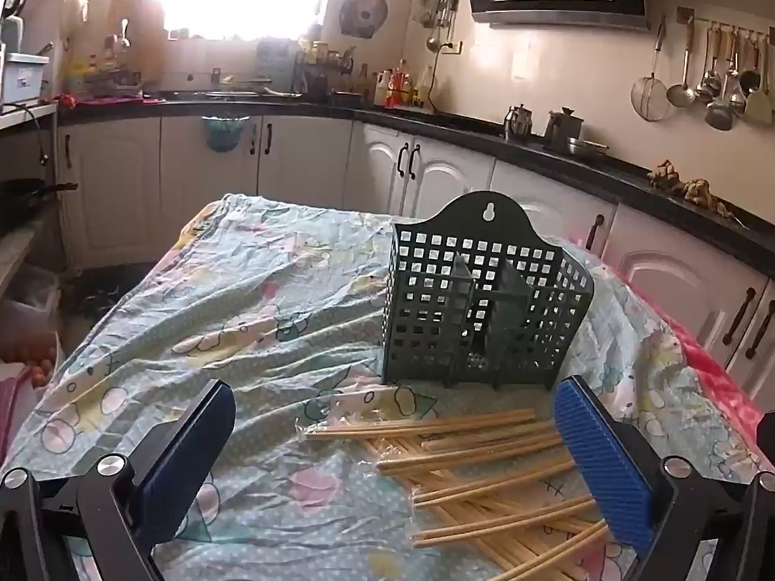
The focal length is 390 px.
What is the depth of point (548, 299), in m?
0.311
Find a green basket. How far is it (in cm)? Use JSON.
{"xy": [500, 300], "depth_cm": 30.8}
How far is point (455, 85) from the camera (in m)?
1.827
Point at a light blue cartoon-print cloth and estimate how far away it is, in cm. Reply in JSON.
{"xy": [292, 552], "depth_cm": 18.0}
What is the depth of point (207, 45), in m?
1.555
